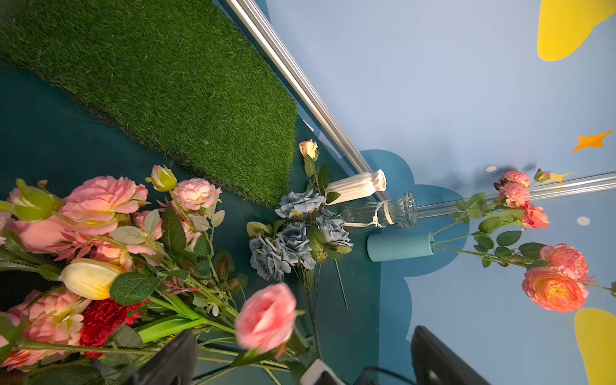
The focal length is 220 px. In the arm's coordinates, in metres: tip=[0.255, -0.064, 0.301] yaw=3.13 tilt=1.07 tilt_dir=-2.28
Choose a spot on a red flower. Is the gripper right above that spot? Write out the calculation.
Red flower: at (106, 316)
Spot straight below the gripper: (148, 298)
Gap right in the picture ≈ -0.031 m
Gap up in the picture ≈ -0.013 m
Picture right, in the arm's axes = (cos(yaw), sin(yaw)) = (cos(3.13), sin(3.13)) = (-1.000, 0.012)
Picture up, in the arm's axes = (-sin(yaw), cos(yaw)) = (-0.012, -1.000)
Move = gap right × picture right + gap up × picture up = -0.031 × (-1.000, 0.012) + (-0.013) × (-0.012, -1.000) = (0.031, 0.013) m
New position = tip + move = (0.255, -0.064) + (0.031, 0.013) = (0.286, -0.051) m
Length of the move = √(0.031² + 0.013²) = 0.034 m
Lined up (within 0.02 m)? 0.034 ≥ 0.02, so no
